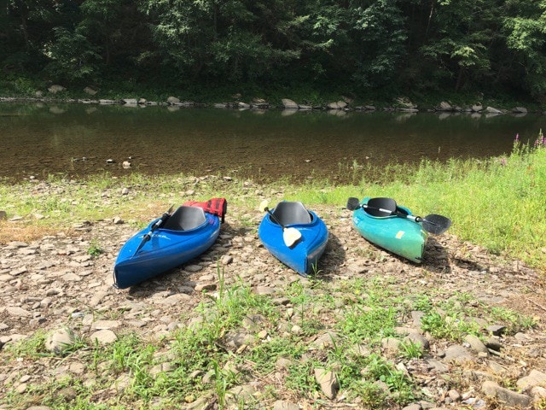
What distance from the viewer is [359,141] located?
18.3m

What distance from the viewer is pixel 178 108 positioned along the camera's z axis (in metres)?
27.7

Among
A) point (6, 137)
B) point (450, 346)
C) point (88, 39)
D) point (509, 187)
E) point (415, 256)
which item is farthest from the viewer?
point (88, 39)

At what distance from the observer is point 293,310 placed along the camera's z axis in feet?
14.1

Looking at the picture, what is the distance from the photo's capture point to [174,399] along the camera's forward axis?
3.08 m

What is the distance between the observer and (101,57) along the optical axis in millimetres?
29562

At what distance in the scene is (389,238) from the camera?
5.60m

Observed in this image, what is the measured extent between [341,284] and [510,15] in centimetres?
4161

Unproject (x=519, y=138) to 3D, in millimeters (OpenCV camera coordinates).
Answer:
(14231, -3823, 21109)

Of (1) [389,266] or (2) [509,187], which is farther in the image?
(2) [509,187]

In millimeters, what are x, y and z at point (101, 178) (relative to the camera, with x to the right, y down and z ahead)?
(-5103, -802, 10891)

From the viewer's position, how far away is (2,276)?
4918 mm

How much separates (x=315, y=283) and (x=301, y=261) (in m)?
0.34

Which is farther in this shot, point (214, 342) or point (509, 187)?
point (509, 187)

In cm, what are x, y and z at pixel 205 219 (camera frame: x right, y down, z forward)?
(-113, 25, 606)

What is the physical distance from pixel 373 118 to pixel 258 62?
1062 cm

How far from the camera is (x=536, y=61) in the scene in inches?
1353

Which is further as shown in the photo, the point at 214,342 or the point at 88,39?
the point at 88,39

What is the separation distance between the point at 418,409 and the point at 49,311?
13.3ft

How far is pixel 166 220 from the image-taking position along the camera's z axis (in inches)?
230

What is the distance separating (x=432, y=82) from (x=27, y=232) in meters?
37.5

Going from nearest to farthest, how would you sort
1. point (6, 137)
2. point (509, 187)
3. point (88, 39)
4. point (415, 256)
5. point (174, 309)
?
point (174, 309)
point (415, 256)
point (509, 187)
point (6, 137)
point (88, 39)

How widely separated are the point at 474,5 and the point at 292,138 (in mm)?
26771
